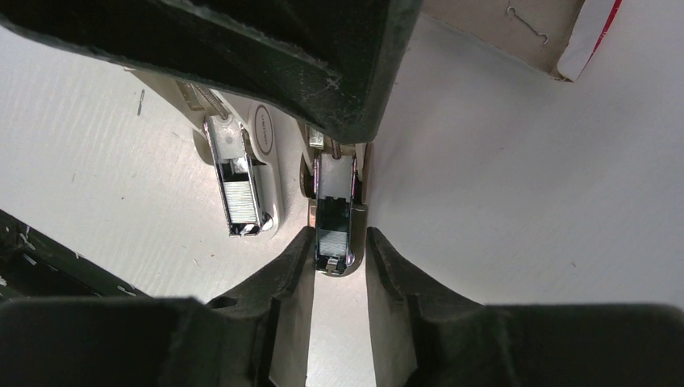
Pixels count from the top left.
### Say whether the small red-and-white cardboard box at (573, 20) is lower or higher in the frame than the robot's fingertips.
higher

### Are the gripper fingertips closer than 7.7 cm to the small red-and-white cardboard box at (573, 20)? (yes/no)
no

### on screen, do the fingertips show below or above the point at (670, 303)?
above

